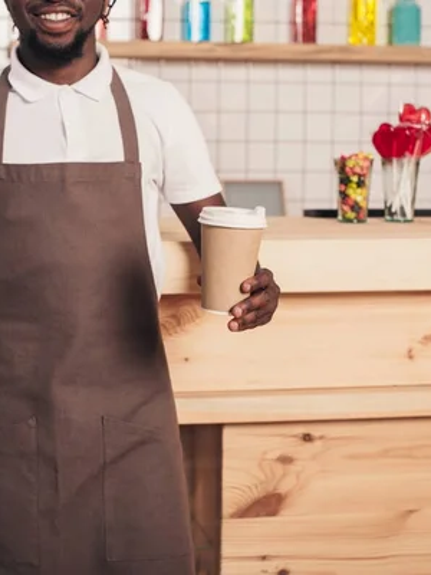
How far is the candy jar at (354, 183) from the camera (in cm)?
209.8
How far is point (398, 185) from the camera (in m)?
2.12
